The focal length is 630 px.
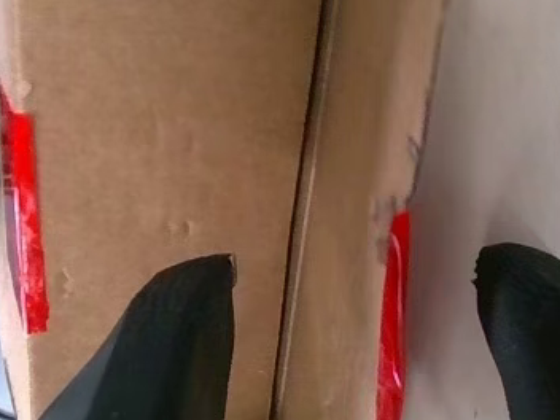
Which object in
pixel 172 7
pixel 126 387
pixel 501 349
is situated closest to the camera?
pixel 126 387

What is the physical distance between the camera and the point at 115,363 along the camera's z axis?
69mm

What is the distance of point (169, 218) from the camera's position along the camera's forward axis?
147mm

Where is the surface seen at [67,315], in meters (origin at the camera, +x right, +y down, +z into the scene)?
(-0.045, 0.023, 0.139)

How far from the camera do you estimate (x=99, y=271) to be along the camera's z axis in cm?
14.0

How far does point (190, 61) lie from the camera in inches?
5.26

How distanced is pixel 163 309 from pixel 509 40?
0.073 metres

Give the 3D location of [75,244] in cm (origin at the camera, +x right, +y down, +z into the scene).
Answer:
(-4.2, 0.7, 13.4)

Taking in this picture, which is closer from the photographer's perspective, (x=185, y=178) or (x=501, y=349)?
(x=501, y=349)

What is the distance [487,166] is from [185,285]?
5.9 cm

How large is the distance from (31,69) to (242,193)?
58 millimetres

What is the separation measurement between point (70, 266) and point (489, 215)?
0.280 feet

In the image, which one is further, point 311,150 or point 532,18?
point 311,150

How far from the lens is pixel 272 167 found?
0.519 feet

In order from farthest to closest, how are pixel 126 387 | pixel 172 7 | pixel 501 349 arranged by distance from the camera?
pixel 172 7 > pixel 501 349 > pixel 126 387

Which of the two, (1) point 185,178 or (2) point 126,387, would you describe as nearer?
(2) point 126,387

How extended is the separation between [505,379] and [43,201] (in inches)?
3.57

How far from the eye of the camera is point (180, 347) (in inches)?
2.79

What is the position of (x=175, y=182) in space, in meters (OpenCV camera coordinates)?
(-0.023, -0.006, 0.144)

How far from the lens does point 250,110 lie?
148 millimetres

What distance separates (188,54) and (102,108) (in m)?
0.021

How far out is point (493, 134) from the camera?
11.0 centimetres

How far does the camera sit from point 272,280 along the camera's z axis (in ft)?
0.563
